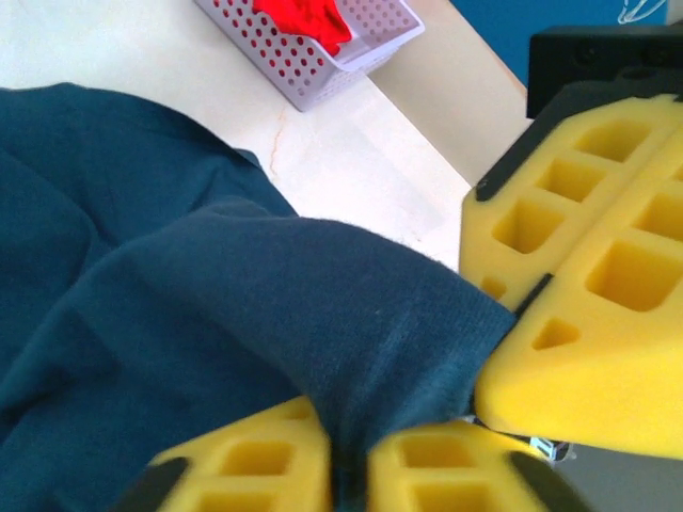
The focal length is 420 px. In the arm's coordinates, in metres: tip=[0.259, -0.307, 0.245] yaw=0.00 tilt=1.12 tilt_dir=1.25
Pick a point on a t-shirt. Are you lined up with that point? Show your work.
T-shirt: at (267, 309)
Spot straight below the gripper: (349, 411)
Error right in the picture ≈ -0.027 m
Error up in the picture ≈ 0.012 m
Picture right, in the arm's axes = (cos(yaw), sin(yaw)) = (cos(0.00), sin(0.00)) = (1.000, 0.000)
Picture up, in the arm's axes = (-sin(yaw), cos(yaw)) = (0.000, 1.000)
Move = error right × picture right + error up × picture up = -0.027 × (1.000, 0.000) + 0.012 × (0.000, 1.000) = (-0.027, 0.012) m
Target = tip + move = (0.259, -0.307) + (-0.027, 0.012) = (0.232, -0.295) m
Length of the move = √((-0.027)² + 0.012²) = 0.030 m
Lined up (within 0.02 m)? 0.030 ≥ 0.02, so no
